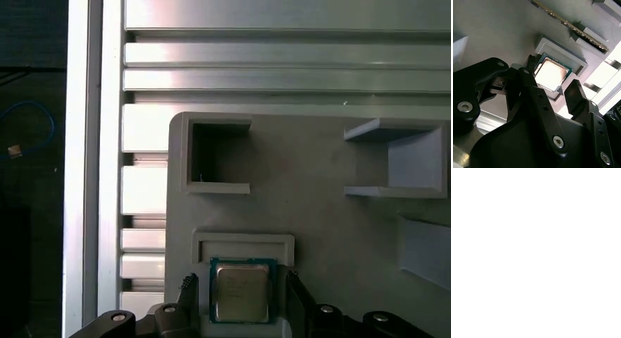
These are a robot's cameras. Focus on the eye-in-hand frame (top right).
Query: Nearer to camera: the cpu seen at (550, 74), or the surface at (455, 92)?
Result: surface at (455, 92)
Query: For the surface at (533, 26) and the surface at (576, 152), which is farther from the camera?
Result: surface at (533, 26)
Query: ok so the surface at (512, 43) and the surface at (593, 150), which one is further away from the camera in this shot
Result: surface at (512, 43)
Query: How far is the surface at (617, 50) from me, looking through this camera (centimetres)? Digits only.
Result: 15.5
Query: Give me the depth of the surface at (555, 45). Give it in centimetres. Digits only.
Result: 13.8
